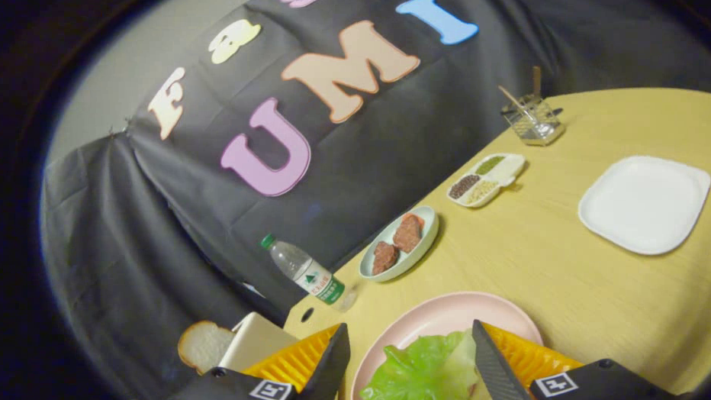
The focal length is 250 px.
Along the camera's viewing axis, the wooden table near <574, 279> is 15.4 centimetres out.
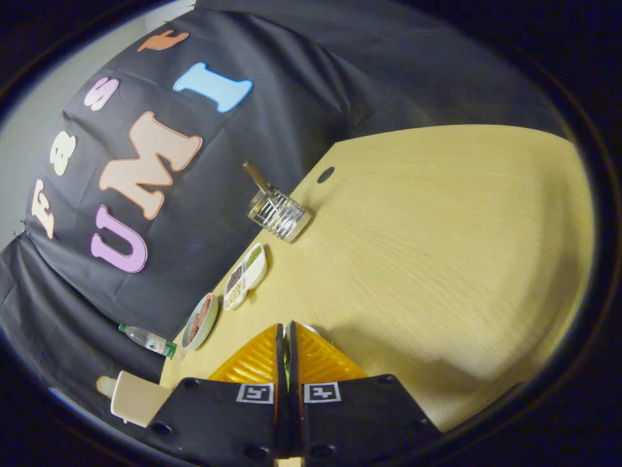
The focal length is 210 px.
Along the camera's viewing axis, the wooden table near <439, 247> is 14.8 centimetres out.
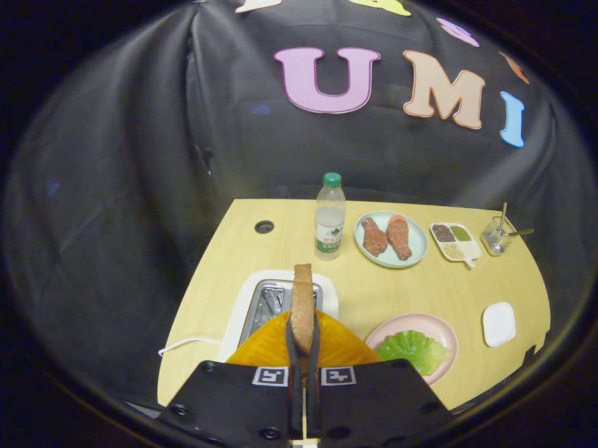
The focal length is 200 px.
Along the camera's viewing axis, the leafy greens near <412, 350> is 25.4 centimetres out.
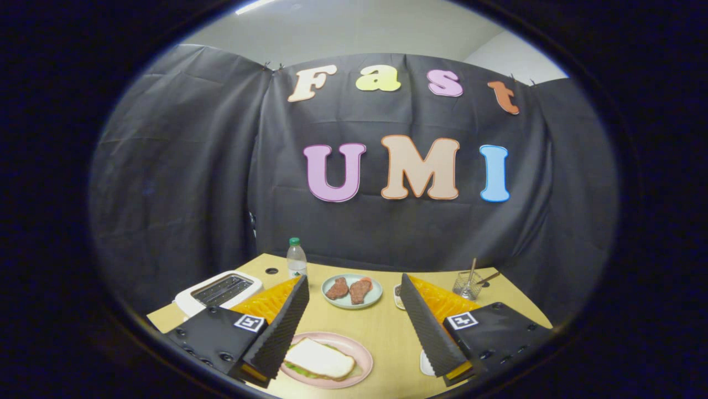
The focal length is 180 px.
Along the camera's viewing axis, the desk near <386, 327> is 38.8 centimetres out.
